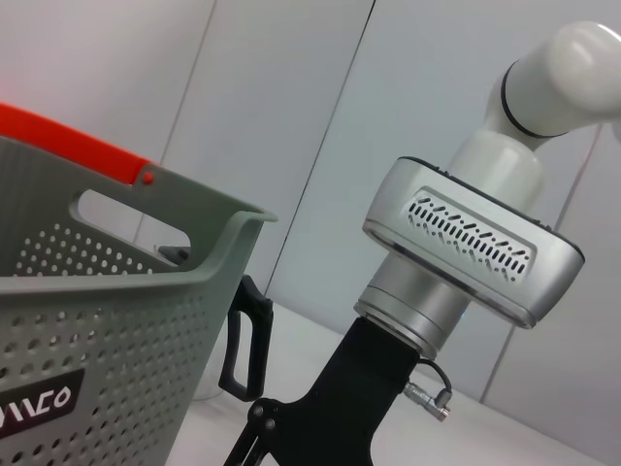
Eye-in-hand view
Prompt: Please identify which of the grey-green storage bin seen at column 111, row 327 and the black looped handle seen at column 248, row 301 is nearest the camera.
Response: The grey-green storage bin

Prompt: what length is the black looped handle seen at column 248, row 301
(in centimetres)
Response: 10.2 cm

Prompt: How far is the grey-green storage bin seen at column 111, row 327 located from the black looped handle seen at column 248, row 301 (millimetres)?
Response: 255 mm

